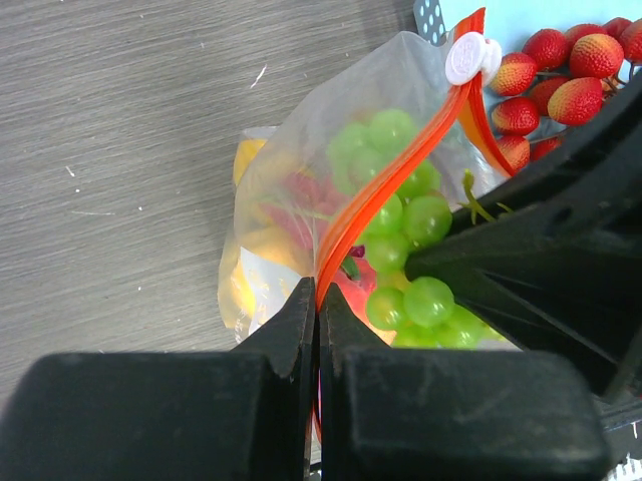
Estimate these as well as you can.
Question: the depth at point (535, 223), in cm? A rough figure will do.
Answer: 10 cm or so.

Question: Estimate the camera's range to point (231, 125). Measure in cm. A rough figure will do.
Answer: It's about 35 cm away.

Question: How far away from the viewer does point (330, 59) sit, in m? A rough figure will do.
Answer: Depth: 0.36 m.

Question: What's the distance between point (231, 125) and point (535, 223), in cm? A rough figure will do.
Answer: About 30 cm apart.

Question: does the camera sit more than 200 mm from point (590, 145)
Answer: no

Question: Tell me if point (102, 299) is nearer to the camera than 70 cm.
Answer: yes

